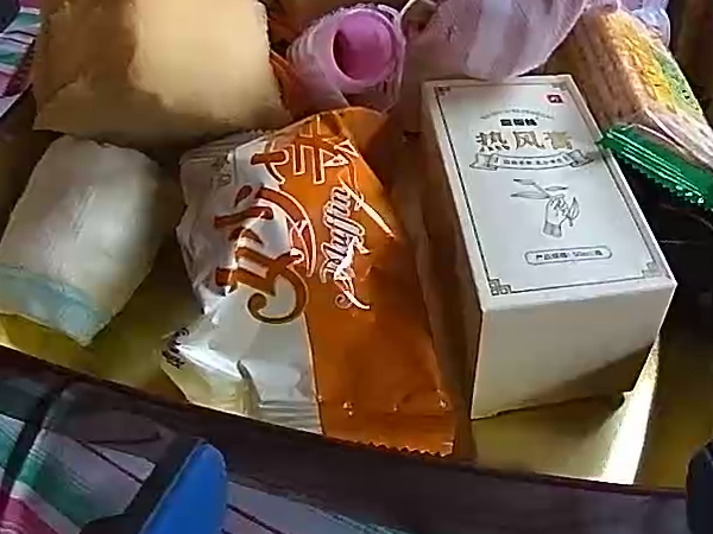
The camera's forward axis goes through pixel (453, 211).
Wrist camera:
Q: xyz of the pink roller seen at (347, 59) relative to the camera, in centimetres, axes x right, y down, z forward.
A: [-3.6, -6.4, 24.1]
